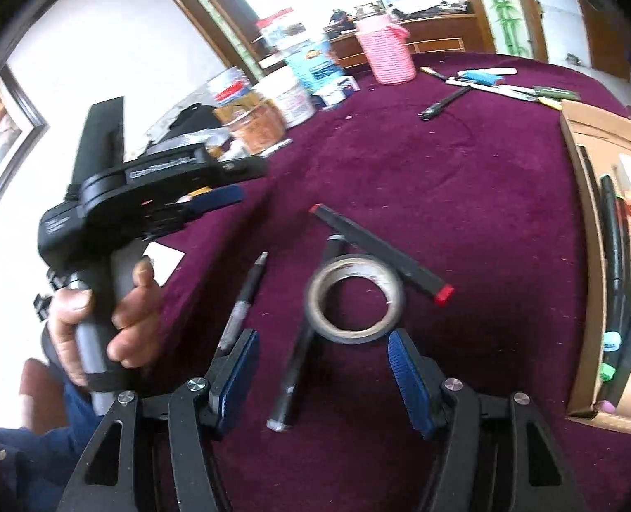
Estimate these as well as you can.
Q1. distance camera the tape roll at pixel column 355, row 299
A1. 17.0cm.

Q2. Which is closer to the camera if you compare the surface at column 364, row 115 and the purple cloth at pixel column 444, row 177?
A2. It's the purple cloth at pixel column 444, row 177.

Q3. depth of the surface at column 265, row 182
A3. Roughly 33.8cm.

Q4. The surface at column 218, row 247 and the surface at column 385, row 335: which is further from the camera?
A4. Looks like the surface at column 218, row 247.

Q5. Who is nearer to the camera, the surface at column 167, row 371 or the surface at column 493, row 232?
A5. The surface at column 493, row 232 is in front.

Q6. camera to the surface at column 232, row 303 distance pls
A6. Maybe 22.6cm.

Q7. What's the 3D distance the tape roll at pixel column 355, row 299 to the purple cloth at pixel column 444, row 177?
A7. My estimate is 13.5cm.

